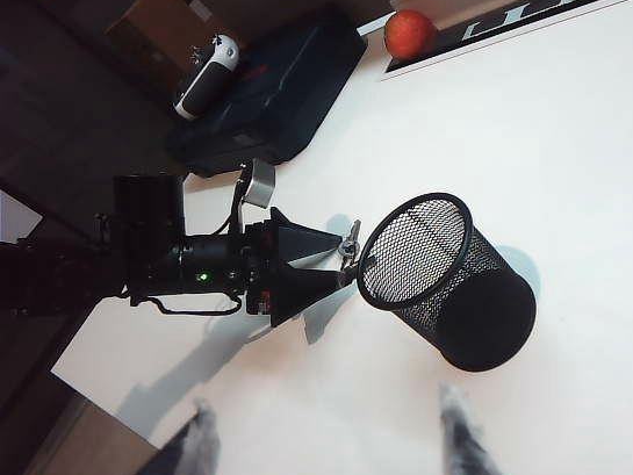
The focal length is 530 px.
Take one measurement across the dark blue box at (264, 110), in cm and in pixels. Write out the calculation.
Actual size ≈ 38.6 cm
Edge pixels: (205, 176), (346, 20)
Size in the image = √((346 - 205)² + (176 - 20)²) = 210 px
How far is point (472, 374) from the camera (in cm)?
37.7
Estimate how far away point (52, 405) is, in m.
2.516
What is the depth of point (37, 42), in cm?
284.6
